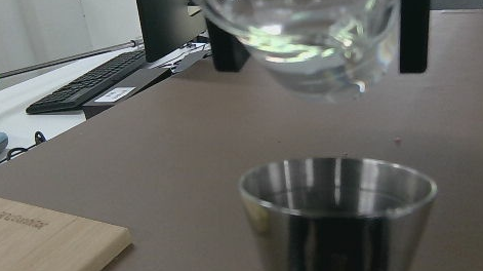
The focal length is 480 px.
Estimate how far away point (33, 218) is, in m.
0.474
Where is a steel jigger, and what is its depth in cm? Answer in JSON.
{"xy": [338, 242], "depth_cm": 9.8}
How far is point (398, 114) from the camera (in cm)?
65.5
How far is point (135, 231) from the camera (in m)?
0.465
